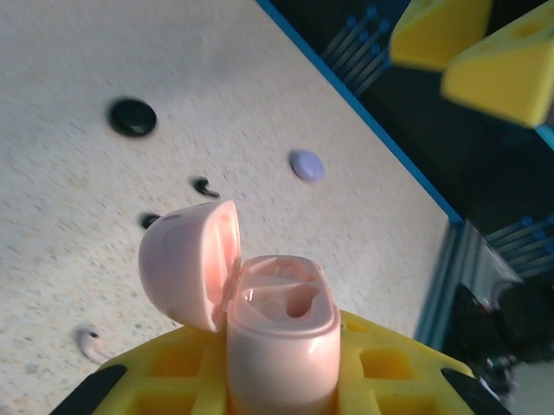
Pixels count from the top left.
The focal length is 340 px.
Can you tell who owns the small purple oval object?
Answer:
No, I can't tell who owns it from the photo.
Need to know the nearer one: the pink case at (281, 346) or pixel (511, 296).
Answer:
The pink case at (281, 346)
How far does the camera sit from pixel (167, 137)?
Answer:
38.9 cm
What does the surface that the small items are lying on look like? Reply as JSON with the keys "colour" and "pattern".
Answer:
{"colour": "off-white", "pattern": "speckled"}
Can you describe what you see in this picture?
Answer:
I see a glossy open case between yellow gripper fingers, above a pale speckled surface with a few small black, purple and pale items scattered on it.
